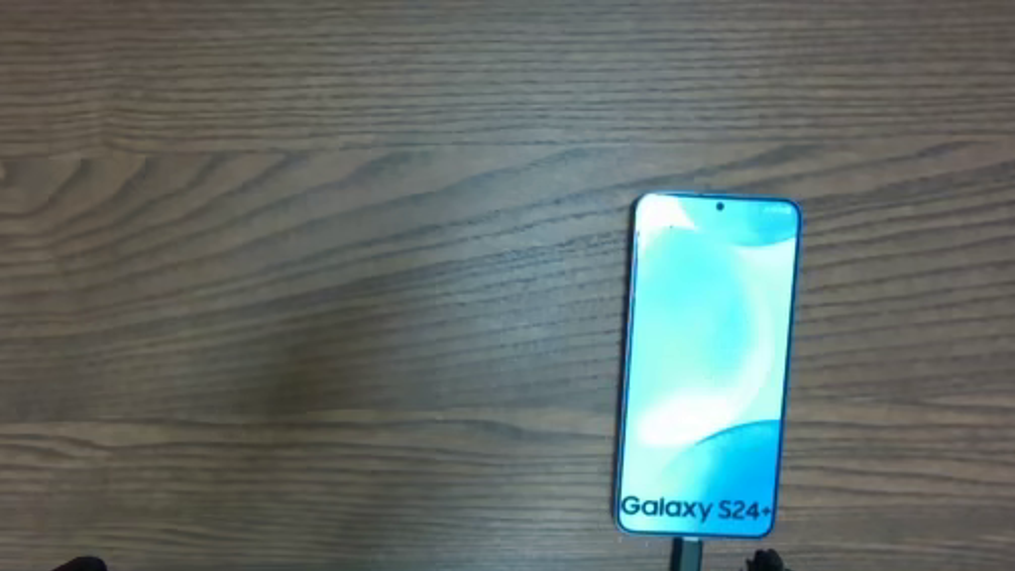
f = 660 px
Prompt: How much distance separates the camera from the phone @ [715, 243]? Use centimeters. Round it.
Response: It's 30 centimeters away.

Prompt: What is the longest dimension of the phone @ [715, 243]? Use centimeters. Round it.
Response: I'd say 16 centimeters.

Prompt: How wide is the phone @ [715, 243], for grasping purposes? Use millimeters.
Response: 75 millimeters wide.

